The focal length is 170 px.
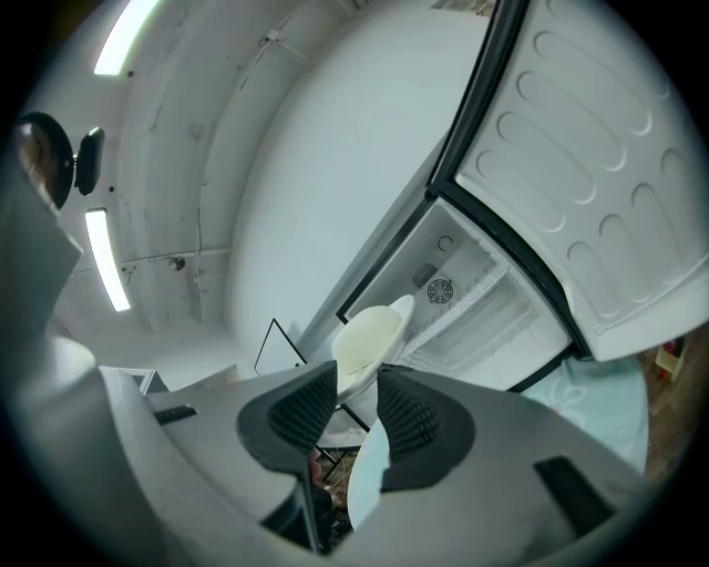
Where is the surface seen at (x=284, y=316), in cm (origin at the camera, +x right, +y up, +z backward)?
(-67.7, -32.6, -148.9)

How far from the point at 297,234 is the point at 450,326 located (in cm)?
113.6

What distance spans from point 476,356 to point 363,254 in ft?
2.548

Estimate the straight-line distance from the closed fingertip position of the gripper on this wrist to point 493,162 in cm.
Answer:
28.8

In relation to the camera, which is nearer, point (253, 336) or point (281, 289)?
point (281, 289)

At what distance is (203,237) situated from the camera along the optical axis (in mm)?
1588

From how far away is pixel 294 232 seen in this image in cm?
120.7

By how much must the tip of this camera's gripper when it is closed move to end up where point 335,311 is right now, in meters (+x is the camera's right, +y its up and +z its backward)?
(-0.162, -0.191, -1.225)

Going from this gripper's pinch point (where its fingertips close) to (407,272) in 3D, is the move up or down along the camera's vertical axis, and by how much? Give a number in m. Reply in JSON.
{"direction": "up", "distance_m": 0.083}

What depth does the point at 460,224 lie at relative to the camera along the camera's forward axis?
306 millimetres

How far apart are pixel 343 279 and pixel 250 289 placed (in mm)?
1349

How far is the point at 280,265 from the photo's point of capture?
1.372 metres

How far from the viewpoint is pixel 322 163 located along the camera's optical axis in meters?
0.962

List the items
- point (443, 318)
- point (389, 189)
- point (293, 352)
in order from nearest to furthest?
point (443, 318)
point (389, 189)
point (293, 352)

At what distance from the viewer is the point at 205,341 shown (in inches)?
94.19

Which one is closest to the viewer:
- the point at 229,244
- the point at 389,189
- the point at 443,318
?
the point at 443,318

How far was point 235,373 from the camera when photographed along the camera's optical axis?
263.5 centimetres

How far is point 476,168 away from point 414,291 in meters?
0.428

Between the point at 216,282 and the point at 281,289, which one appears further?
the point at 216,282

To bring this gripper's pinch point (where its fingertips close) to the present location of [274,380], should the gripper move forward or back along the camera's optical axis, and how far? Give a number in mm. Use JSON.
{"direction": "back", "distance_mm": 32}

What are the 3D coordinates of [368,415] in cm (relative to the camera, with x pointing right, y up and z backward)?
(9.3, -101.4, -106.3)

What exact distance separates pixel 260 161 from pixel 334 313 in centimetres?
167.1

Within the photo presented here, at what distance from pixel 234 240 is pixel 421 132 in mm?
2297

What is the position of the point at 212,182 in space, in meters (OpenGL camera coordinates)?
(-1.475, 1.022, -1.248)

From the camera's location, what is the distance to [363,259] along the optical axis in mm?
1069

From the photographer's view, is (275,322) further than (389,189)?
Yes

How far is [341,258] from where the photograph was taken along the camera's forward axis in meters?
1.025
